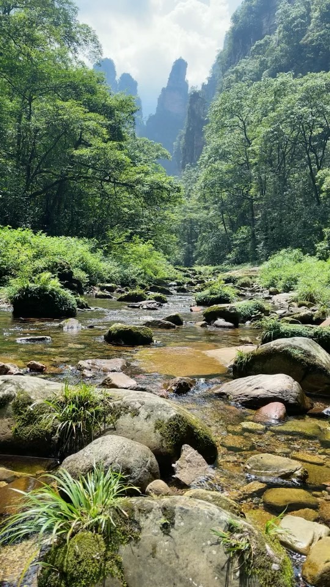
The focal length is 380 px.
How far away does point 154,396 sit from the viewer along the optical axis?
13.3 ft

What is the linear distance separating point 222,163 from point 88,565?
1827 inches

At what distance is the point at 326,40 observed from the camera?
65.1 meters

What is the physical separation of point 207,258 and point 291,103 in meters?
22.2

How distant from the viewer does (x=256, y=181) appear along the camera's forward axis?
143ft

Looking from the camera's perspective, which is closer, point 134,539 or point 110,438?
point 134,539

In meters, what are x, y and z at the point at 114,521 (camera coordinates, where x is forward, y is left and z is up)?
(2.04, 0.27, -1.21)

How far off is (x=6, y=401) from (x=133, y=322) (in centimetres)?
791

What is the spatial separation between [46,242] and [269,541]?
60.9 feet

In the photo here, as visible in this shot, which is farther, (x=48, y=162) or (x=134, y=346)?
(x=48, y=162)

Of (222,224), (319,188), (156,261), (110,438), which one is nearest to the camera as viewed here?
(110,438)

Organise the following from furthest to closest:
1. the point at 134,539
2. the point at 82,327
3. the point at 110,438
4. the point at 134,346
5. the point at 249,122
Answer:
the point at 249,122 > the point at 82,327 > the point at 134,346 > the point at 110,438 > the point at 134,539

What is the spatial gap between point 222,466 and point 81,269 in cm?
1924

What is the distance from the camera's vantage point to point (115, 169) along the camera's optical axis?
28609 millimetres

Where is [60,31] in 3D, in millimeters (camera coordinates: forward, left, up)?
(32000, 8667, 21782)

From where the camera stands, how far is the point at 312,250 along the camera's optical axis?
105 ft

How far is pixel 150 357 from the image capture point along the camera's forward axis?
25.5 feet

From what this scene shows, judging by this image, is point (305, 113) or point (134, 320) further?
point (305, 113)

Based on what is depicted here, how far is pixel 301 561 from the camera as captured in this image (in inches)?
90.4

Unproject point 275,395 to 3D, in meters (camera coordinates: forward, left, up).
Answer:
(5.16, -1.49, -1.36)

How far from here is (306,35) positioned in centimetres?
6794

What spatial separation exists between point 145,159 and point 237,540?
40898mm

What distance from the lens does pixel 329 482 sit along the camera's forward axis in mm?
3361
